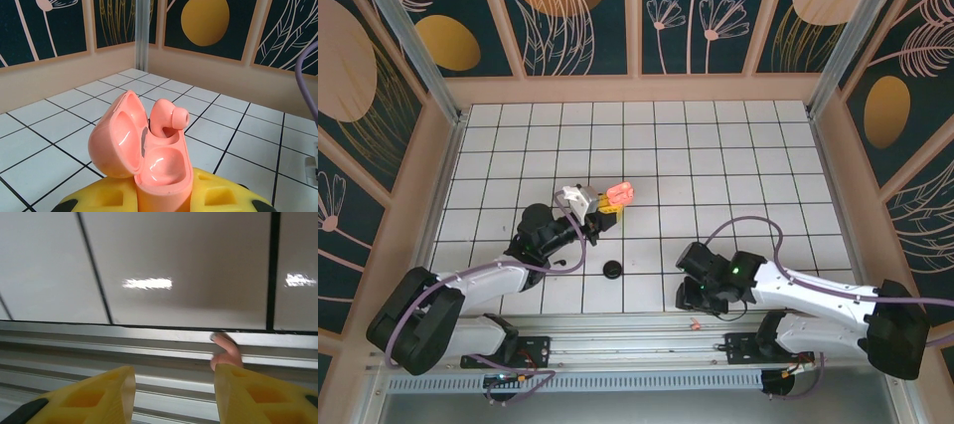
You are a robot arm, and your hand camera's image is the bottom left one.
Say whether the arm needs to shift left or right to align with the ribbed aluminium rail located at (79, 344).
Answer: Hmm, left.
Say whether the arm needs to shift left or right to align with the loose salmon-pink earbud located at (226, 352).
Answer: Hmm, right.
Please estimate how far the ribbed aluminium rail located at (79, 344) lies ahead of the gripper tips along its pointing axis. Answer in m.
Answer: 0.078 m ahead.
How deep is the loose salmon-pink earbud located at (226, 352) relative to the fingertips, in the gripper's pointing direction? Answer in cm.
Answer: 4.0 cm along the approach axis.
